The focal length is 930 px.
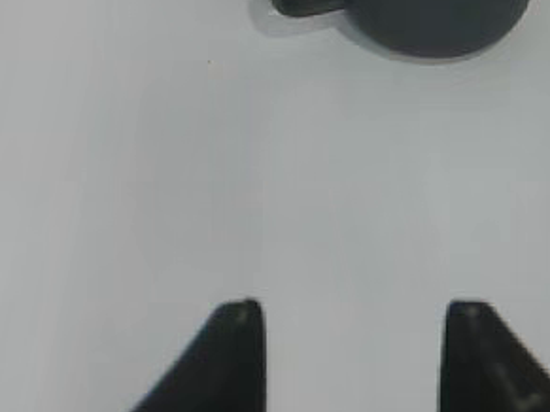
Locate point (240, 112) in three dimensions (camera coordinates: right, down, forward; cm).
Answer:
(-1.4, -3.9, 38.6)

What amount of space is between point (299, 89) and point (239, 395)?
30.2cm

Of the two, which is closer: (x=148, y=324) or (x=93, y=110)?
(x=148, y=324)

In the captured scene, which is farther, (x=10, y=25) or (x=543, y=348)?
(x=10, y=25)

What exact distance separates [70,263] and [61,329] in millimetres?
27

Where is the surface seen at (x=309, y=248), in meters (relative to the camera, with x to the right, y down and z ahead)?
(0.013, 0.015, 0.343)

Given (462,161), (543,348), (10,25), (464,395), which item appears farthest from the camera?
(10,25)

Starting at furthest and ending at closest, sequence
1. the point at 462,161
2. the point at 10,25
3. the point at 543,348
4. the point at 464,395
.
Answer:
the point at 10,25 → the point at 462,161 → the point at 543,348 → the point at 464,395

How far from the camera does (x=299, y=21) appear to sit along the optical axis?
0.418 meters

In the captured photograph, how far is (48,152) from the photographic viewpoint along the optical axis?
378mm

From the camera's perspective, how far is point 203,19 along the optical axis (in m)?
0.422

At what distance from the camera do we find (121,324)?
32.9 centimetres

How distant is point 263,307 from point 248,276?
1.4cm

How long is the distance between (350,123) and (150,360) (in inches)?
4.96

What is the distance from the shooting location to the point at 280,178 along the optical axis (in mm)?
363

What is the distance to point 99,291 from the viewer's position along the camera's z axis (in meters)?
0.337

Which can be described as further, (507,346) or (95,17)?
(95,17)

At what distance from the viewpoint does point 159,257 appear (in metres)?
0.344

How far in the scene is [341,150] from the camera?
37.0 cm

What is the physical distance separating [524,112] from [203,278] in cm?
14.9

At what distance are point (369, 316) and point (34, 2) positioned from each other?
225 mm

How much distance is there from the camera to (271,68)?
400 millimetres

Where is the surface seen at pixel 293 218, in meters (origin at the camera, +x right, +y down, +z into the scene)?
(0.007, 0.005, 0.351)
